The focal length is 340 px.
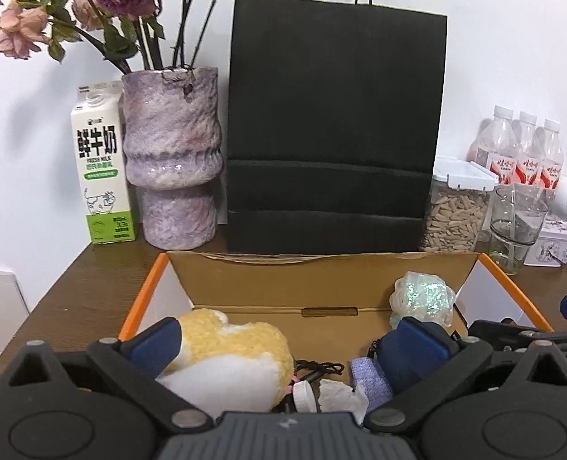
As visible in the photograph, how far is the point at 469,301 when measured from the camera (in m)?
0.32

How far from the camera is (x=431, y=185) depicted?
1.345 ft

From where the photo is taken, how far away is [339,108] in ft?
1.21

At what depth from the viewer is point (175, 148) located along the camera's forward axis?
376 mm

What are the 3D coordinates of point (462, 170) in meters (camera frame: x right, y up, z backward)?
(0.253, 0.086, -0.427)

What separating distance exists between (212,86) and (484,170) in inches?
15.88

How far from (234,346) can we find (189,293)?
145 millimetres

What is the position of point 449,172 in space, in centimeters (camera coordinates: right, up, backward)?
(22.1, 7.8, -40.8)

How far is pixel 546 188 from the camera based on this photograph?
1.503 ft

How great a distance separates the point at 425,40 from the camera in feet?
1.05

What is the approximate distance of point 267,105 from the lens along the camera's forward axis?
1.216 feet

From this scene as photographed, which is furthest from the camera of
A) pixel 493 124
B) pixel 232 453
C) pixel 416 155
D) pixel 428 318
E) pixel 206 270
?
pixel 493 124

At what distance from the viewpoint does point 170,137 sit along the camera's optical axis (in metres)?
0.37

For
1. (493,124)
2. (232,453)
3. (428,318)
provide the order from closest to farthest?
(232,453) → (428,318) → (493,124)

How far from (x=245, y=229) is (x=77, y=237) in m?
0.38

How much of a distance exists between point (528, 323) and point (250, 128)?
0.35 m

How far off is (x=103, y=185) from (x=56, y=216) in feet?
0.77

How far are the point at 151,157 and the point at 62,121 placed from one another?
0.27 meters

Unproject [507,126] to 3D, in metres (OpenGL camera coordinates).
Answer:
(0.352, 0.165, -0.431)

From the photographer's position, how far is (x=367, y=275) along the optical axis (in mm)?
325

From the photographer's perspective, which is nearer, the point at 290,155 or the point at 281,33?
the point at 281,33

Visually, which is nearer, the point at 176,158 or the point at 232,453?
the point at 232,453
